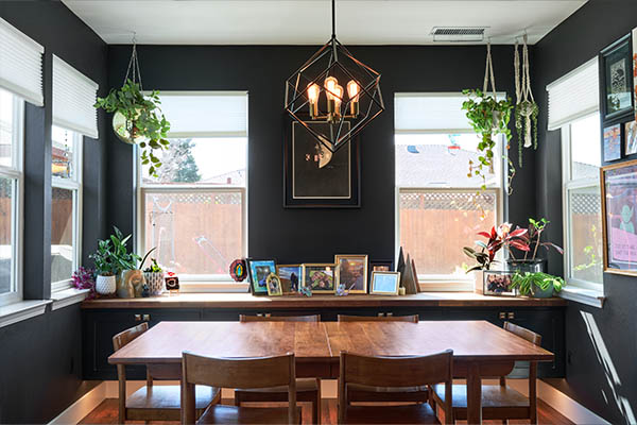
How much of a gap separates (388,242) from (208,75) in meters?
2.19

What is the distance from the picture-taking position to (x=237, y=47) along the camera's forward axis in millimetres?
4355

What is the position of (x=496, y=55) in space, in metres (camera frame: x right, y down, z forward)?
(1.61, -1.42, 4.38)

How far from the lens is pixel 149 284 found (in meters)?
4.04

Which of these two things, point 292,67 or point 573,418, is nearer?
point 573,418

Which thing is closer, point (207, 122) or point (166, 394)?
point (166, 394)

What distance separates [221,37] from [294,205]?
1.59 metres

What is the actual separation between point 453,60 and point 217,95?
216cm

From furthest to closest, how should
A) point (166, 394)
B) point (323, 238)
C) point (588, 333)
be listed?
point (323, 238)
point (588, 333)
point (166, 394)

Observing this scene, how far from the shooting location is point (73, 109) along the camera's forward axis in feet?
12.2

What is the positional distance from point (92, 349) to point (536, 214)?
388 centimetres

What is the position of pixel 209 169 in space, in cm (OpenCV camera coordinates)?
(-100, -39, 445)

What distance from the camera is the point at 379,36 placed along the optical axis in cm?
419

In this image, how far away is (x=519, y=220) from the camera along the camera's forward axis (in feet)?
14.2

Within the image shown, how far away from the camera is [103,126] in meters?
4.24

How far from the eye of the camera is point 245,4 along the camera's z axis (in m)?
3.58

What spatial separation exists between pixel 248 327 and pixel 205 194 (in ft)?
6.31

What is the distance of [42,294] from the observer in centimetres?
323

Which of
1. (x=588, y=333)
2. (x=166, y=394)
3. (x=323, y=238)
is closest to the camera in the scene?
(x=166, y=394)

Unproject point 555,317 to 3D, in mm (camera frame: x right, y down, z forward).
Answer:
(1890, 833, 3855)

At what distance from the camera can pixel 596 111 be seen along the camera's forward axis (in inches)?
137

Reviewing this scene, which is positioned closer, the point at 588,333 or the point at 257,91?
the point at 588,333

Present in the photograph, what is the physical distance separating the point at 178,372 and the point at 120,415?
17.2 inches
